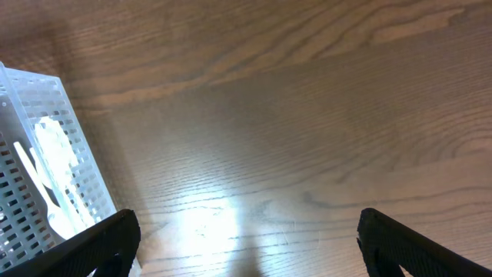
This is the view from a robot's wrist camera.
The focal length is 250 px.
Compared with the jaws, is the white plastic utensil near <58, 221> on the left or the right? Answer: left
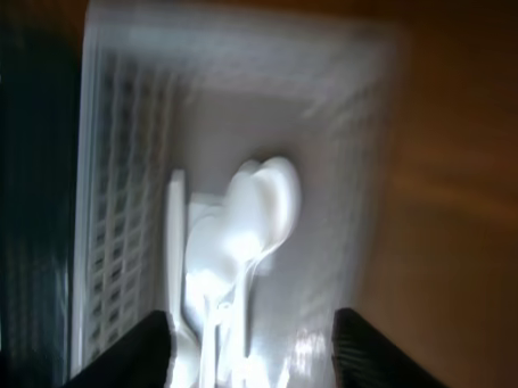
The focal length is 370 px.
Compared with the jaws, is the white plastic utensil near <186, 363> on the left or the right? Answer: left
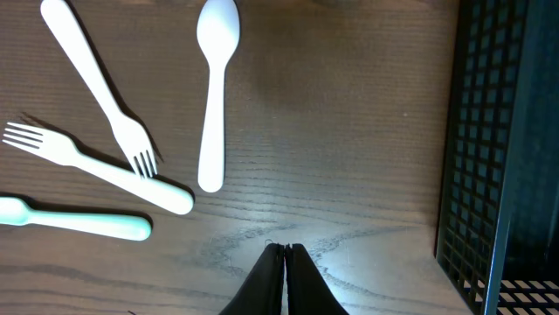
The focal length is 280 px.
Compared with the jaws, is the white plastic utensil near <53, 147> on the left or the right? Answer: left
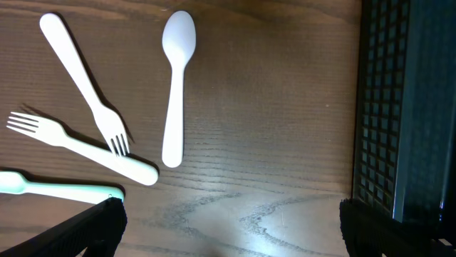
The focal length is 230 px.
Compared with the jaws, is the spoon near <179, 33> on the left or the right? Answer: left
